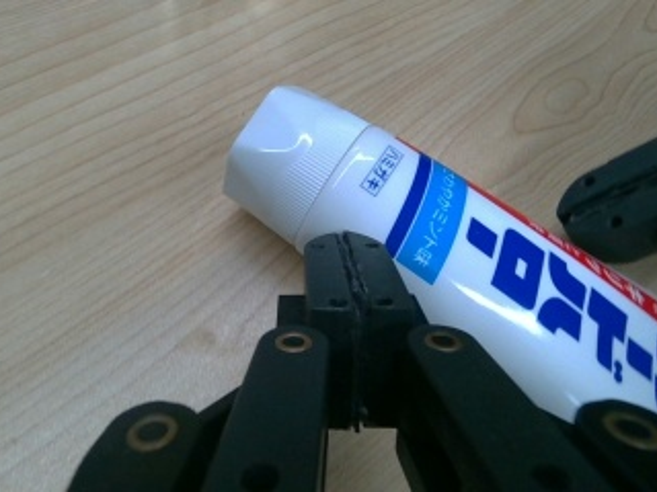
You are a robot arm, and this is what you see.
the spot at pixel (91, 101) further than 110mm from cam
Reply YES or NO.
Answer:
YES
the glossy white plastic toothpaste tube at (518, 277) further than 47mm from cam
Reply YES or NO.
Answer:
YES
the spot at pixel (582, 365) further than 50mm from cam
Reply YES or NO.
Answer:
YES
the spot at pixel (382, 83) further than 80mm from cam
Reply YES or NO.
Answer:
YES
